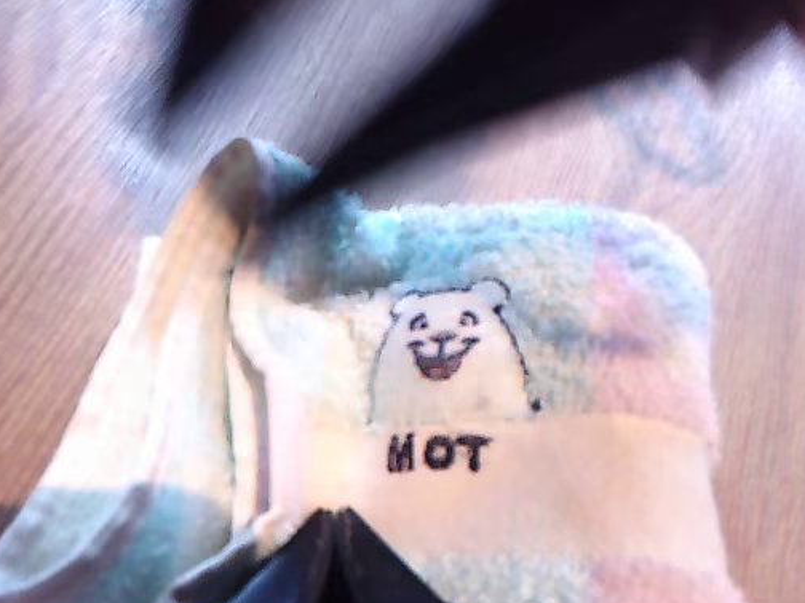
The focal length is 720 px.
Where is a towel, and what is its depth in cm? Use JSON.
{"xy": [481, 378], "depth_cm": 14.7}
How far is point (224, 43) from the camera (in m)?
0.124
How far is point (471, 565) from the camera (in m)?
0.138
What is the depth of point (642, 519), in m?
0.136
